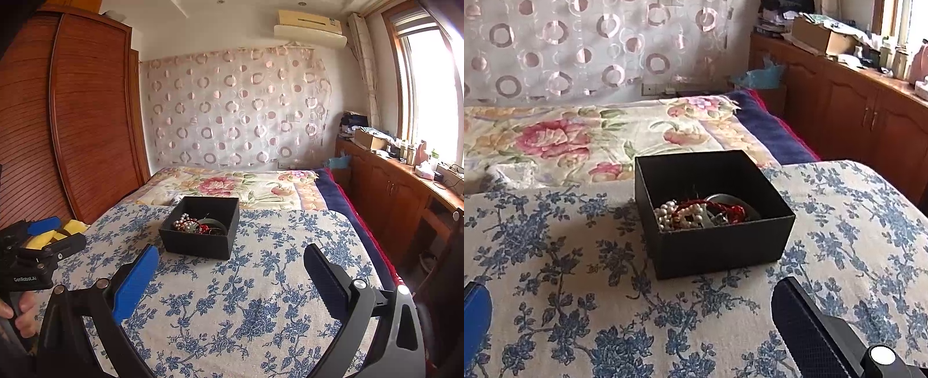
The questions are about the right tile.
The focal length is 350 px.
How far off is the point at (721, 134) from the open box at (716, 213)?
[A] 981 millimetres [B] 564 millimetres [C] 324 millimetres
A
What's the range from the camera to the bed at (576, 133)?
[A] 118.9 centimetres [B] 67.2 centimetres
A
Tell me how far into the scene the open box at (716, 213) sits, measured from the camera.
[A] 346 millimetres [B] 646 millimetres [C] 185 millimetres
A
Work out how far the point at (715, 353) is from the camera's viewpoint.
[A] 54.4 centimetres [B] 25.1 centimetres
B
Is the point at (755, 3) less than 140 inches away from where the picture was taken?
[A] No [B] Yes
B
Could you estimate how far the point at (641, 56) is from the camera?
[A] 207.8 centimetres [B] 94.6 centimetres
A
